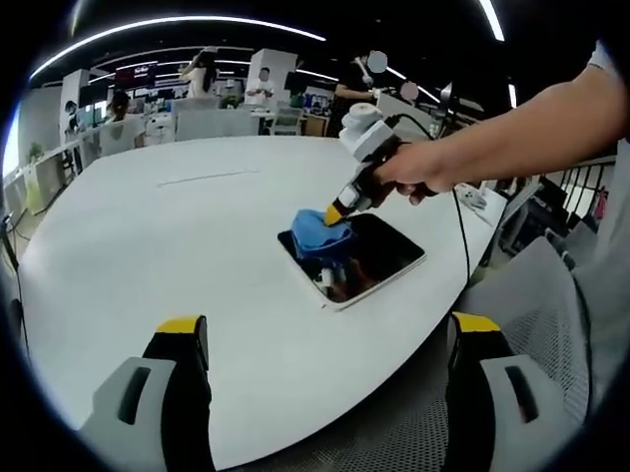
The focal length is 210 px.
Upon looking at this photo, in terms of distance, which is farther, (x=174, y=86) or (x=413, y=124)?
(x=174, y=86)

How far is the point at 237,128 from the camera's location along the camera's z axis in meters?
1.049

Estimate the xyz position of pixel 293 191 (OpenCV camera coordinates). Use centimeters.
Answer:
(-5.6, -11.3, 52.7)

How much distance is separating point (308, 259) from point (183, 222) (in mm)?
257

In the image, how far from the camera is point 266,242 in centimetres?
34.2

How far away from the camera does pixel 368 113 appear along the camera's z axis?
0.241 m

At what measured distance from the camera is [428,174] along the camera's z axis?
0.735 feet

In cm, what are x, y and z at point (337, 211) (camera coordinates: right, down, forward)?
(3.6, -3.9, 32.7)

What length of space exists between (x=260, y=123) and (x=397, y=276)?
3.295 meters

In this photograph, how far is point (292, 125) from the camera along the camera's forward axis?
3.052m

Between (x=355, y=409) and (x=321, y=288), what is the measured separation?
0.159m

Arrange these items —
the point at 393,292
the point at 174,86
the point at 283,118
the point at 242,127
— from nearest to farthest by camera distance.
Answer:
1. the point at 393,292
2. the point at 242,127
3. the point at 283,118
4. the point at 174,86

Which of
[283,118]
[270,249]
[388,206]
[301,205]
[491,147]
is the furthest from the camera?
[283,118]

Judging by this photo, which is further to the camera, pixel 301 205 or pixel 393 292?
pixel 301 205

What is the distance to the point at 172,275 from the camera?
248 millimetres

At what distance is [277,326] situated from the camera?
22.1 cm

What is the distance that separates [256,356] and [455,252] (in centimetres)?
44.0

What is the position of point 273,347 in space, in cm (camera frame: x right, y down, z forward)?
(-4.5, 11.8, 19.9)

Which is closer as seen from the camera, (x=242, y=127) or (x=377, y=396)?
(x=377, y=396)

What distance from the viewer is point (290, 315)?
23.7 cm

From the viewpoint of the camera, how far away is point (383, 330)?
232mm

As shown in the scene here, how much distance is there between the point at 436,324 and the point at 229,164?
72.5 centimetres

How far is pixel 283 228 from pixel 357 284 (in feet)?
0.572
